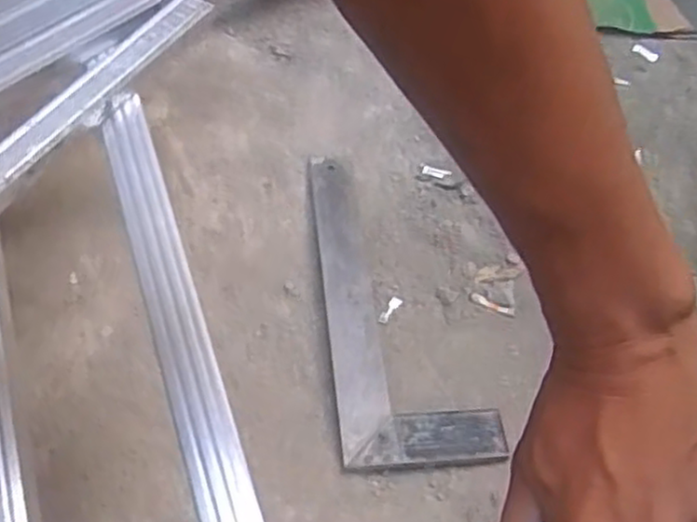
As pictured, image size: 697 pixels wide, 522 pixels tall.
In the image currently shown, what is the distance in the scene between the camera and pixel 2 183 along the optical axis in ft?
1.407

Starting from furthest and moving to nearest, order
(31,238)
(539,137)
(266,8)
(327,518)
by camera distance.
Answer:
(266,8) > (31,238) > (327,518) > (539,137)

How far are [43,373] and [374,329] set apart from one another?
0.838ft

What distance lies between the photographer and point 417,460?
1.800 feet

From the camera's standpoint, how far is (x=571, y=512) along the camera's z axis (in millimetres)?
278

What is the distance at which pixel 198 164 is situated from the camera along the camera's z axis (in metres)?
0.687

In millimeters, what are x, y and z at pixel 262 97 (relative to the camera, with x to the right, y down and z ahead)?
(-85, -160, 731)

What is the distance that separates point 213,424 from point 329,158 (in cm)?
37.6

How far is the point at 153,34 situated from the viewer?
501 mm

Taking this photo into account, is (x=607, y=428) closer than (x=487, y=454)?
Yes

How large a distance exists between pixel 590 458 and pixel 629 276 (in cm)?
6.9

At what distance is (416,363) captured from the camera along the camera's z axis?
61.5cm

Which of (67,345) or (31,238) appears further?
(31,238)

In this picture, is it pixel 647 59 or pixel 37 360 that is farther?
pixel 647 59

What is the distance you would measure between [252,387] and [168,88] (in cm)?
31.8

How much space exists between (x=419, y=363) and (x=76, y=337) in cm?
27.1

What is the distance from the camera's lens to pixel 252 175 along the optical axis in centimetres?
69.1

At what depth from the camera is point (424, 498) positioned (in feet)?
1.776

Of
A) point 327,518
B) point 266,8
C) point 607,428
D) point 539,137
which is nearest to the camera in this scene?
point 539,137

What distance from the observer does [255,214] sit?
668mm

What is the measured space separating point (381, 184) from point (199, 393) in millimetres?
368

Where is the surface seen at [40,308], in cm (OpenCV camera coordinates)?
(-24.3, 3.7, 58.9)

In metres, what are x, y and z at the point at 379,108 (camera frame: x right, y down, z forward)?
(0.032, -0.158, 0.773)
